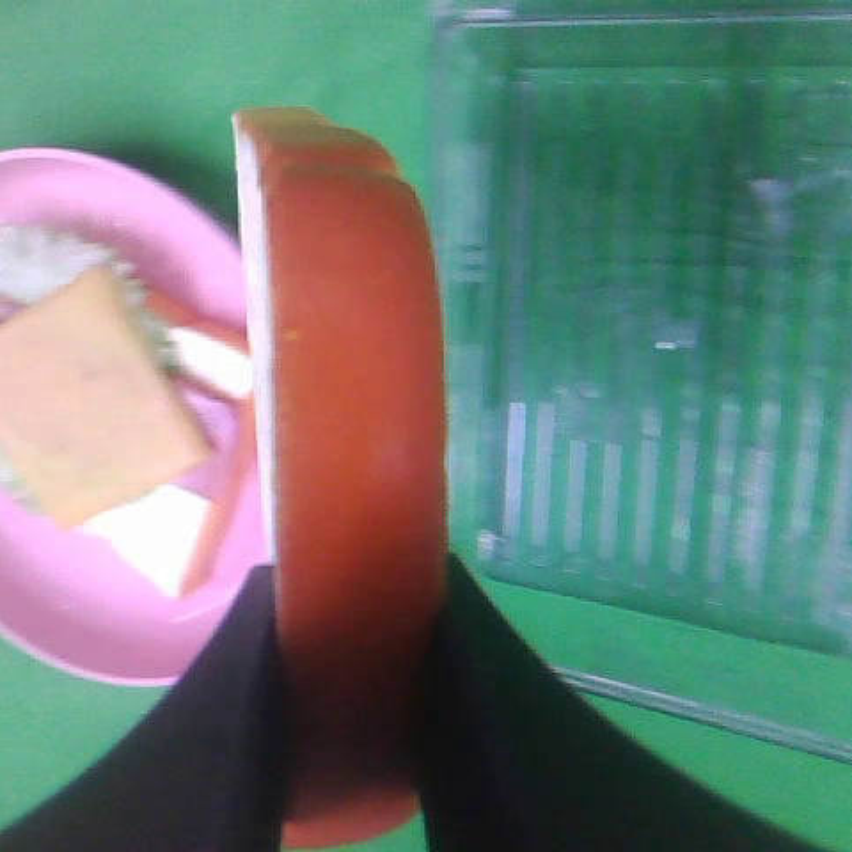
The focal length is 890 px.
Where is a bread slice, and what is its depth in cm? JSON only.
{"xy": [84, 416], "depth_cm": 32.8}
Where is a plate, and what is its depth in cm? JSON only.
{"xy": [48, 586], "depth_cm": 38.6}
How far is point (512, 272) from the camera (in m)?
0.296
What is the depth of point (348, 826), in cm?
10.4
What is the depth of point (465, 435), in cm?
31.1
